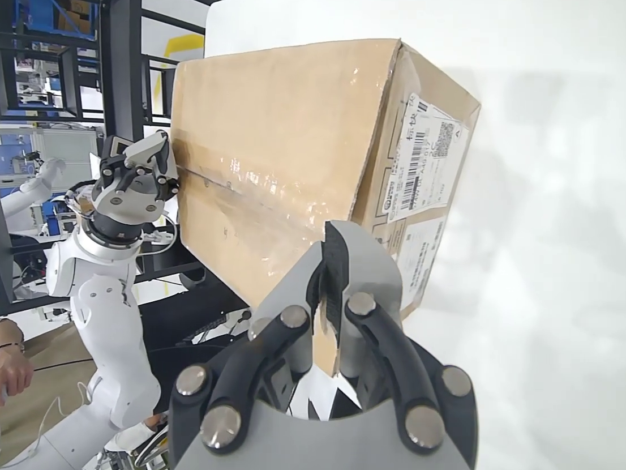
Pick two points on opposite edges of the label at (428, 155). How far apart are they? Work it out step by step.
Actual size ≈ 8.2 cm
Edges: (413, 214), (440, 110)
Size in the image = √((440 − 413)² + (214 − 110)²) = 107 px
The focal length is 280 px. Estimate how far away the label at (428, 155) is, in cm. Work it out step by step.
Distance = focal length × actual size ÷ size in the image = 280 × 8.2 ÷ 107 = 21.5 cm
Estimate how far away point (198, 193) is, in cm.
31.5
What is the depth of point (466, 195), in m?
0.283
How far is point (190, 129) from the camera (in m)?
0.301
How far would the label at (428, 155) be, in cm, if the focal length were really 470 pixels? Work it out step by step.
Distance = focal length × actual size ÷ size in the image = 470 × 8.2 ÷ 107 = 36.0 cm
